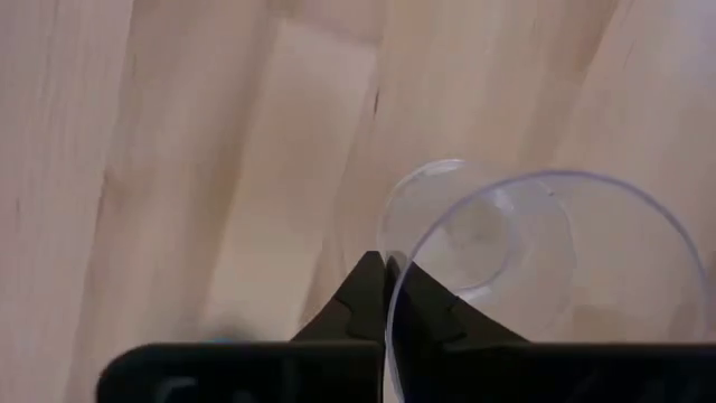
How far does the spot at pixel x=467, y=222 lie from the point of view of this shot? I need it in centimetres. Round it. It's roughly 17 cm from the lens.
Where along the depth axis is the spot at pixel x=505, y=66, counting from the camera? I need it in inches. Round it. Somewhere near 6 in.
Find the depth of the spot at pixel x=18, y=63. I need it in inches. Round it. Roughly 5 in from the viewpoint.
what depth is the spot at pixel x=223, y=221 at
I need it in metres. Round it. About 0.15 m from the camera.
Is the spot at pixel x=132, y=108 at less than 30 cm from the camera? yes
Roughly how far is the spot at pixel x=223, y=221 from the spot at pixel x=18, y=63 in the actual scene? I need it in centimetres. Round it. I get 9 cm.
